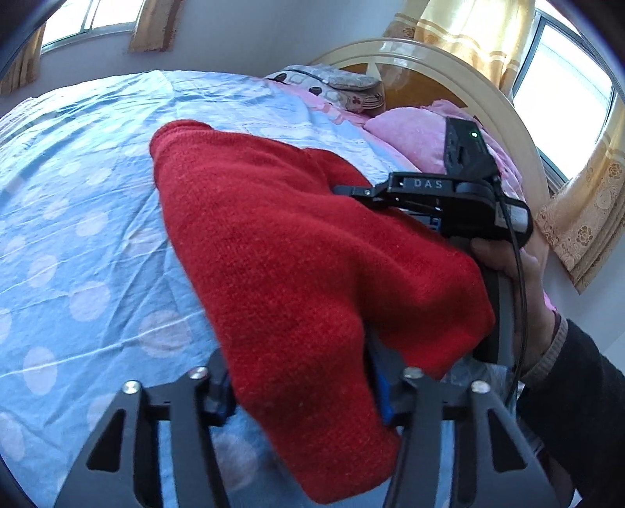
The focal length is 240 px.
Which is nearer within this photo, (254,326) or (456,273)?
(254,326)

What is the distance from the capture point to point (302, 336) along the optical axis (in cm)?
7.8

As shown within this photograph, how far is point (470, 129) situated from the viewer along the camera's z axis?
6.02 inches

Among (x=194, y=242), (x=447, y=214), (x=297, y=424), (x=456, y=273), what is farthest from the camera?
(x=447, y=214)

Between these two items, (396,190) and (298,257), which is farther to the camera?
(396,190)

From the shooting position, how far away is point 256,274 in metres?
0.084

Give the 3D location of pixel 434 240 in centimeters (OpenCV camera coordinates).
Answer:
(9.0, -1.8, 14.8)

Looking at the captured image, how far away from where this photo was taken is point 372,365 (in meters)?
0.089

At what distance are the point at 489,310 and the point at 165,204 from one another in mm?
219

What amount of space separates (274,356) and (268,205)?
6.4 cm

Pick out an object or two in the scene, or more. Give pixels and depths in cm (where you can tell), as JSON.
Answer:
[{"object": "fuzzy red knit sweater", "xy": [297, 250], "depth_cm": 9.1}, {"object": "wrinkled blue polka-dot bedsheet", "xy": [78, 242]}]

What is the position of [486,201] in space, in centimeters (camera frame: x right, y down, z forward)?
(12.7, -4.6, 12.7)

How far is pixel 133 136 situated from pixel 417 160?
66.5 centimetres

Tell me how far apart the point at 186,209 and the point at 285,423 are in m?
0.100

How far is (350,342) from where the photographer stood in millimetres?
83

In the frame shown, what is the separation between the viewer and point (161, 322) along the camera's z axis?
11.0 cm

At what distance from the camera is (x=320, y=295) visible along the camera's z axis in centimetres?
8.8

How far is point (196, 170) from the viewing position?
0.114 meters
